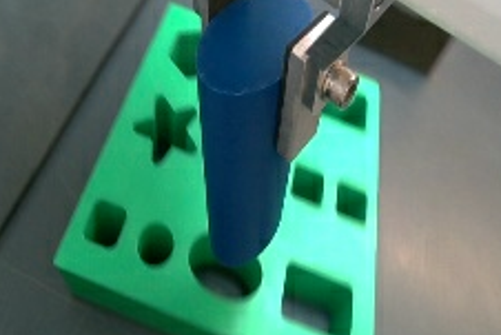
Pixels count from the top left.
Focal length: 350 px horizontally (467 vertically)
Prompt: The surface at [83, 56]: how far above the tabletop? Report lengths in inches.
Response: about 0.7 inches

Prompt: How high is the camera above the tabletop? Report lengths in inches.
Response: about 11.6 inches

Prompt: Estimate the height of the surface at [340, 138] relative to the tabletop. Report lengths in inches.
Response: about 2.0 inches

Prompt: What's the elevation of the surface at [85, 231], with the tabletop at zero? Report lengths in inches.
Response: about 1.8 inches

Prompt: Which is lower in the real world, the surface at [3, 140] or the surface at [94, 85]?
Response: the surface at [94, 85]

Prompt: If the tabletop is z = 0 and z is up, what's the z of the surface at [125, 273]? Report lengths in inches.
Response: about 2.0 inches

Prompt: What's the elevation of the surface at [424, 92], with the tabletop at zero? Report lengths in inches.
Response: about 0.0 inches

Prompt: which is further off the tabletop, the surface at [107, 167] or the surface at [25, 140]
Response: the surface at [107, 167]

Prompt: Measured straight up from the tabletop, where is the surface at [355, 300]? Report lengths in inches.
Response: about 2.0 inches

